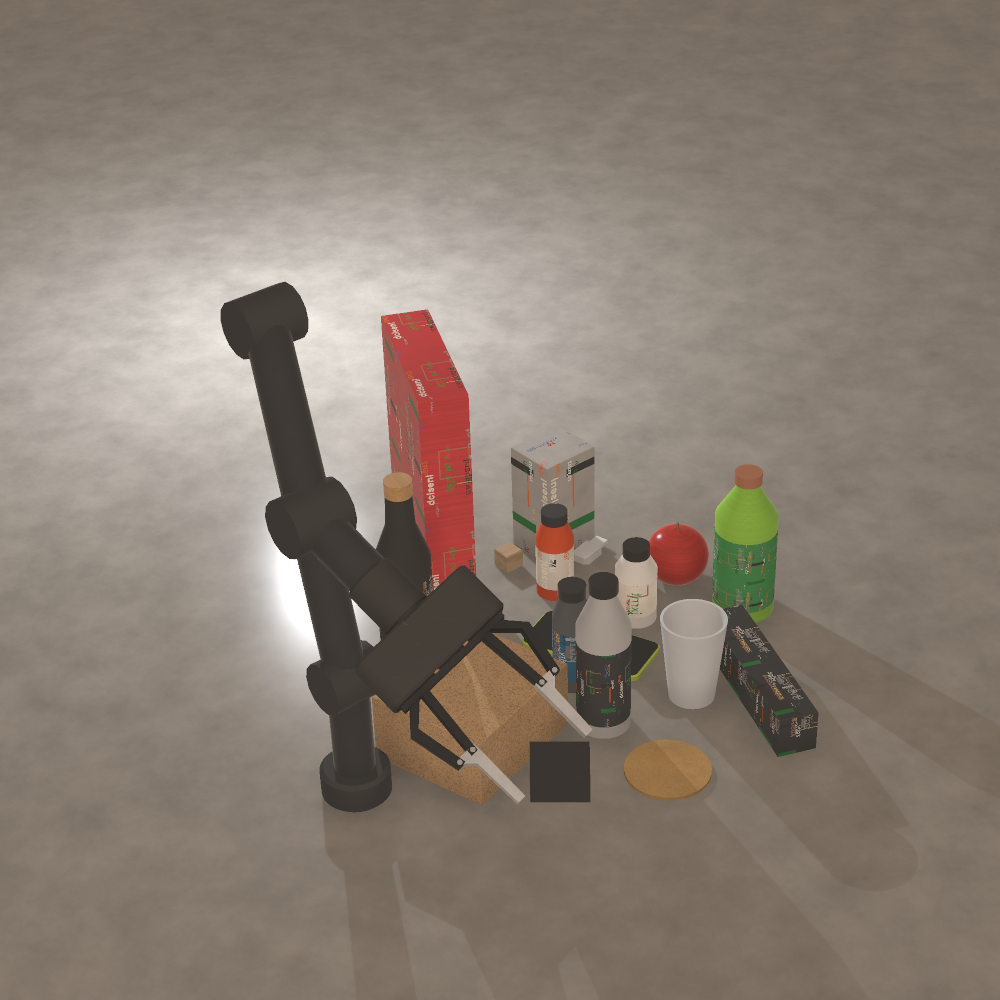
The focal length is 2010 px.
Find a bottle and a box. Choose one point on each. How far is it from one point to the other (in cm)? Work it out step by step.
Bottle: at (553, 550), depth ≈ 224.0 cm
Box: at (767, 686), depth ≈ 206.3 cm
Offset across the image ≈ 25.4 cm
Depth offset = 224.0 − 206.3 = 17.7 cm
Straight-line distance = √(offset across the image² + depth offset²) = √(25.4² + 17.7²) = 31.0 cm
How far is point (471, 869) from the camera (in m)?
1.92
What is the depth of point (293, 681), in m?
2.17
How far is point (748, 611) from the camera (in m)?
2.22
